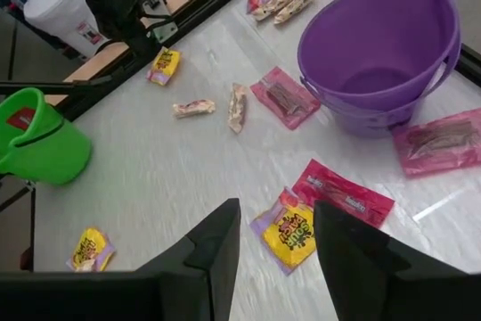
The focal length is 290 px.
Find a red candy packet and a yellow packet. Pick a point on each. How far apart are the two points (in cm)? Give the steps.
Red candy packet: at (319, 185), depth ≈ 36.2 cm
Yellow packet: at (165, 63), depth ≈ 57.5 cm
Gap across the image ≈ 34.2 cm
Depth gap = 57.5 - 36.2 = 21.3 cm
Total distance = sqrt(gap across the image^2 + depth gap^2) = sqrt(34.2^2 + 21.3^2) = 40.3 cm
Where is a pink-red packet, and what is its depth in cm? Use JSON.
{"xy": [468, 139], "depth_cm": 31.4}
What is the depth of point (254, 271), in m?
0.35
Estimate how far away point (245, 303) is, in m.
0.34
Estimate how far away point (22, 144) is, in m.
0.44
